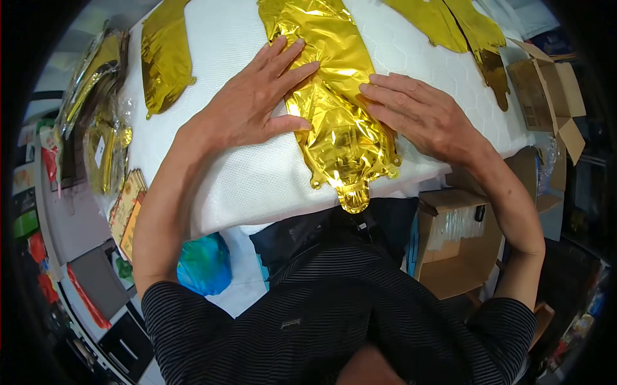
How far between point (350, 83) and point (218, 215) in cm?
26.7

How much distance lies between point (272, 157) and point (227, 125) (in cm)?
7.8

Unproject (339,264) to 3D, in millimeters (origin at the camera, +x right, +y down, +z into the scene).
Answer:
(45, 109, 348)

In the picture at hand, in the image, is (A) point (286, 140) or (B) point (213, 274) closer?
(A) point (286, 140)

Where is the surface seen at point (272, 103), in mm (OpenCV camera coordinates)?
(-50, -118, 206)

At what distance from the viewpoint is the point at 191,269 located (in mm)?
694

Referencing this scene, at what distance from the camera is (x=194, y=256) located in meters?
0.734

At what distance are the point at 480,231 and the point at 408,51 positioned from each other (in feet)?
3.115

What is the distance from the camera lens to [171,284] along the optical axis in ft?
0.716

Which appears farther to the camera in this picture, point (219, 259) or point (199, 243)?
point (219, 259)

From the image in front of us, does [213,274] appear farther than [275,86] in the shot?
Yes

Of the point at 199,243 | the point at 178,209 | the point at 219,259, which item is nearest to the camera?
the point at 178,209

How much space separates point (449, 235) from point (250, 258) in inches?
40.93

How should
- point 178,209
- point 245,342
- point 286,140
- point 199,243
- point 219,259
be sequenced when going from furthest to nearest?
1. point 219,259
2. point 199,243
3. point 286,140
4. point 178,209
5. point 245,342

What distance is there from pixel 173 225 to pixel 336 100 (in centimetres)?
26.6

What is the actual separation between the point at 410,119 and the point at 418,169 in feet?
0.301

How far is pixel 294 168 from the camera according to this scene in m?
0.257

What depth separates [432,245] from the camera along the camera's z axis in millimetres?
795

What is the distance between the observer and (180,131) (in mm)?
185

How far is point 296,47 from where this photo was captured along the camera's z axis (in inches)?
8.11

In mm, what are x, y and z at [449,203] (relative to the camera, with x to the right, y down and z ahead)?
(485, -4, 597)

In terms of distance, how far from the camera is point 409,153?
9.80 inches

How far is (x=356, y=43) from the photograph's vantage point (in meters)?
0.208
